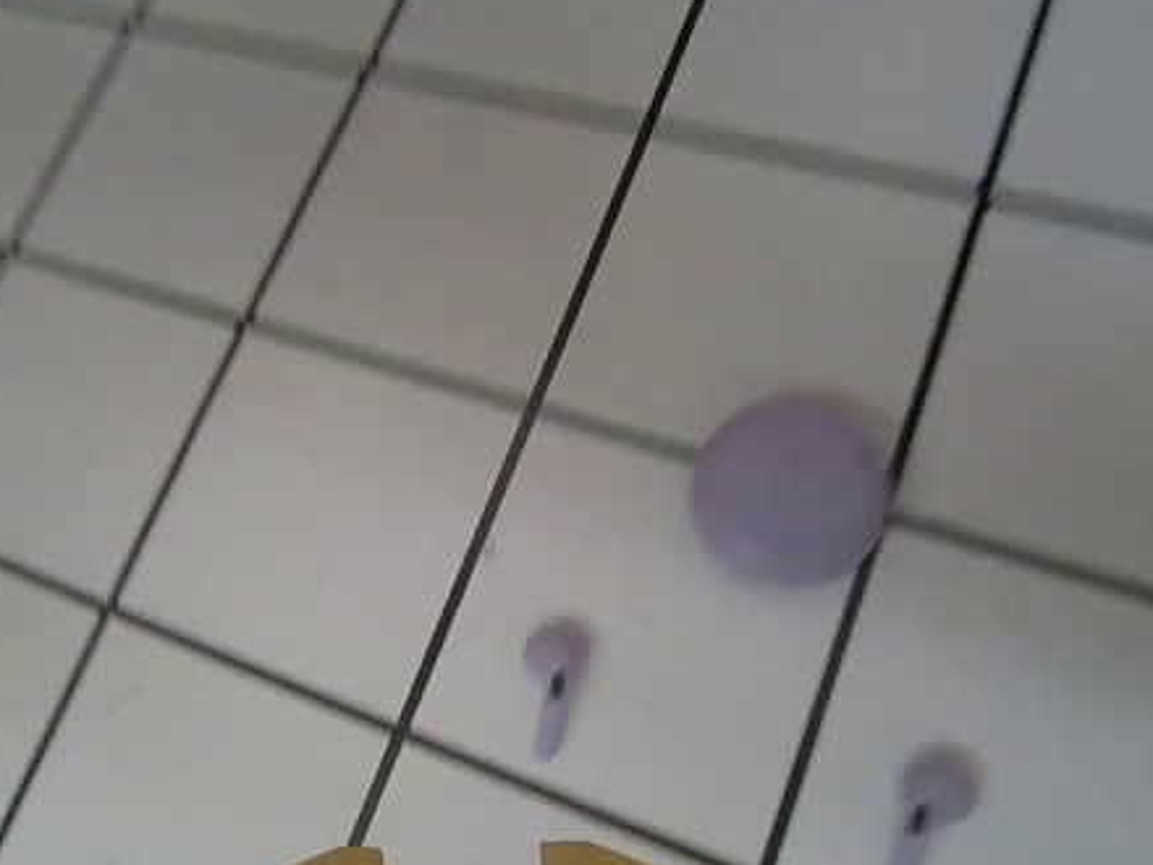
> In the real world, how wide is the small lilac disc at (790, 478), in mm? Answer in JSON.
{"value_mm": 48}
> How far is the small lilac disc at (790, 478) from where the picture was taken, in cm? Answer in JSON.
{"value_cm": 26.1}
